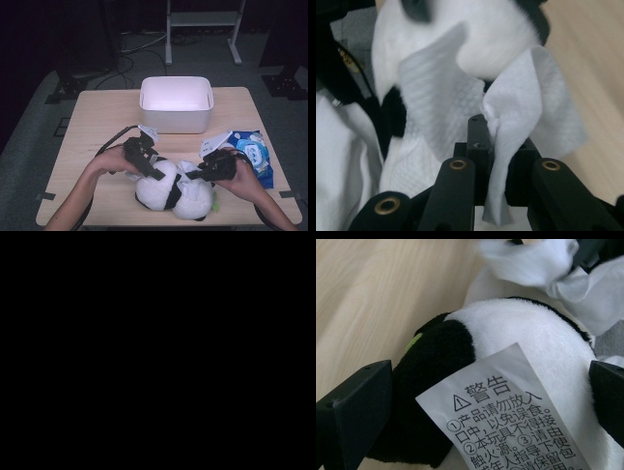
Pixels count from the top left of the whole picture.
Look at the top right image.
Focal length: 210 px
Input: Depth estimate for the white wipe @ (503, 144), please.
A: 1.7 centimeters B: 4.9 centimeters C: 2.9 centimeters D: 8.3 centimeters
Output: D
Input: Would the spot at pixel (591, 81) be farther from the viewpoint than the spot at pixel (440, 137)?
A: Yes B: No
Output: A
Input: Which is further off, the spot at pixel (341, 126) or the spot at pixel (417, 72)?
A: the spot at pixel (417, 72) B: the spot at pixel (341, 126)
Output: B
Input: how far away is the white wipe @ (503, 144) from the spot at pixel (451, 136)
A: 1.7 centimeters B: 16.8 centimeters C: 3.7 centimeters D: 7.9 centimeters
Output: C
Input: How much further away from here is the spot at pixel (348, 85) than the spot at pixel (451, 136)?
A: 37.6 centimeters B: 18.7 centimeters
Output: A
Input: Give me the depth of the spot at pixel (408, 68).
A: 9.5 centimeters B: 20.1 centimeters C: 42.5 centimeters D: 90.3 centimeters
Output: A
Input: Tell me how far it is between the spot at pixel (348, 85) and the spot at pixel (417, 72).
A: 27.4 centimeters B: 15.8 centimeters C: 47.5 centimeters
Output: C
